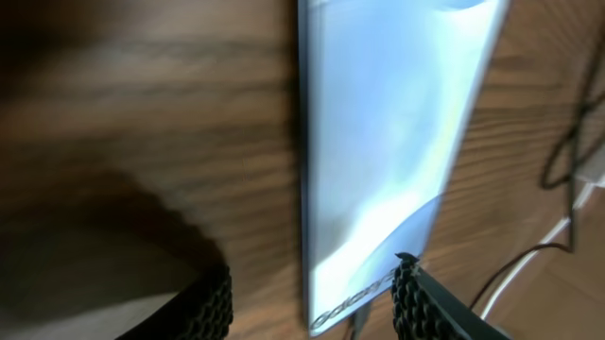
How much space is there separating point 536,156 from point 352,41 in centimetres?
22.8

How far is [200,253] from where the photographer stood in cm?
8.8

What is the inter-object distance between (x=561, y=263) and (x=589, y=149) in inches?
22.59

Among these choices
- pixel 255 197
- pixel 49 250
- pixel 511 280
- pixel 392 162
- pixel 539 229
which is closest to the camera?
pixel 49 250

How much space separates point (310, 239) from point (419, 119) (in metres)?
0.06

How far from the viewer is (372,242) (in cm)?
13.0

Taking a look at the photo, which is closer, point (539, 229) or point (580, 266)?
point (539, 229)

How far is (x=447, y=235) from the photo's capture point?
20.3 centimetres

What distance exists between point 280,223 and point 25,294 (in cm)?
6.4

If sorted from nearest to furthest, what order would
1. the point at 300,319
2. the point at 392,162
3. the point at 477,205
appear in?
the point at 392,162
the point at 300,319
the point at 477,205

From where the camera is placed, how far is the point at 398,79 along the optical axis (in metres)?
0.09

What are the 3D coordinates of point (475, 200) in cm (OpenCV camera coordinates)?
(11.2, 2.0, 20.0)

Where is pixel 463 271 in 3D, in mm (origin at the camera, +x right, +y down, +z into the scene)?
(147, 93, 280)

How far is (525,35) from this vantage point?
0.13 m

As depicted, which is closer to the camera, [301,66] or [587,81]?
[301,66]

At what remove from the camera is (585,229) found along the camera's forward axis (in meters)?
0.70

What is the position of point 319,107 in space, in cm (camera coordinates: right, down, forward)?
(0.4, -1.6, 7.8)

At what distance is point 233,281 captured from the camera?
10.2 cm

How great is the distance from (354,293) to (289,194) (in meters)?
0.08

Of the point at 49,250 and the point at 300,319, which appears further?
the point at 300,319

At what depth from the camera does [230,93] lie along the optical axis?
0.07m

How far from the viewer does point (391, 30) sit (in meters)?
0.08

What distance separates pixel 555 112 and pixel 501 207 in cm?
8.0
